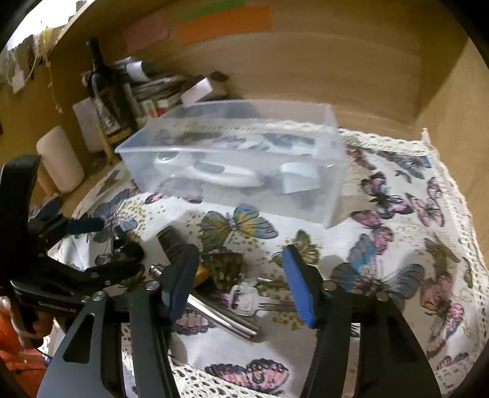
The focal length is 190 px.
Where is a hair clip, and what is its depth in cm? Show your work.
Location: (226, 265)
Edge pixels: (208, 274), (242, 269)
Apparent size = √((242 - 208)² + (274 - 269)²) = 34 px
Physical size ≈ 2.7 cm
Depth = focal length · physical size / apparent size = 190 · 2.7 / 34 = 15.1 cm
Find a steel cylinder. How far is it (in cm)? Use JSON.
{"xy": [220, 318], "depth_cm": 11.2}
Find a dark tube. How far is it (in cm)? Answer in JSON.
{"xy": [176, 242], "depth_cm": 16.7}
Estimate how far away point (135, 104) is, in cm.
30.9
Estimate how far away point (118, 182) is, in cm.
27.6
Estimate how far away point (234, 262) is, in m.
0.145
